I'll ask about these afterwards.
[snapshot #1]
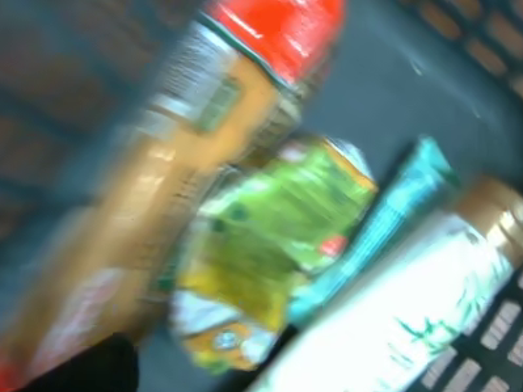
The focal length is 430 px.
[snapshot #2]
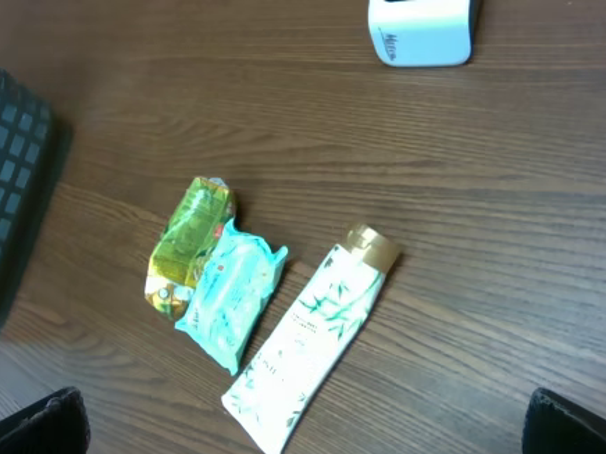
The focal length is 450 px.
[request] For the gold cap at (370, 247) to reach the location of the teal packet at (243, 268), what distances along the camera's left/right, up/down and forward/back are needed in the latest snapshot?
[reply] 110 millimeters left, 20 millimeters down, 67 millimeters forward.
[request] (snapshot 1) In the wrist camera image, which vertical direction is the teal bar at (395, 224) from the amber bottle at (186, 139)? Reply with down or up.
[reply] Down.
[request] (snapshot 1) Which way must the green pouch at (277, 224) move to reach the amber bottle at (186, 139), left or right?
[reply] Left.
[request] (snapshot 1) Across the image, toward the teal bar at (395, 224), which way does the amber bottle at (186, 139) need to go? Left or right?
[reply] Right.
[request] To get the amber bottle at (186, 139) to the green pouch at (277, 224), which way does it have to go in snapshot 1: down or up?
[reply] Down.
